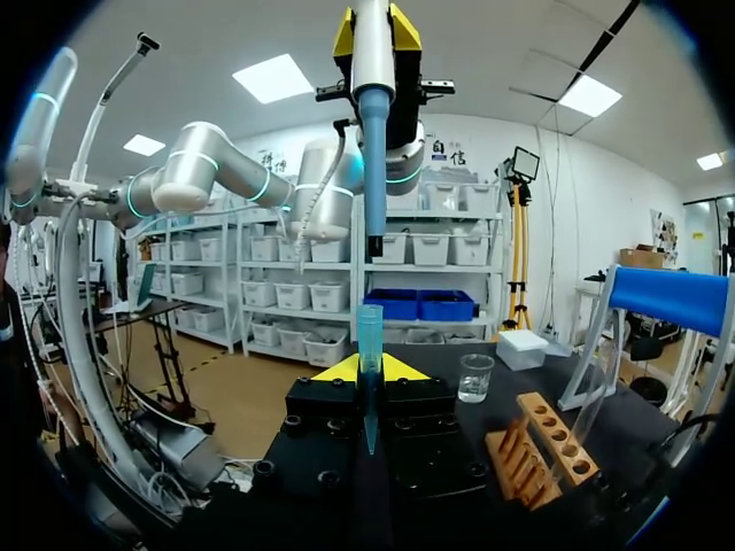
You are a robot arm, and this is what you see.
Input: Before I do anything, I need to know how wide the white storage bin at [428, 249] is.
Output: 9.7 inches.
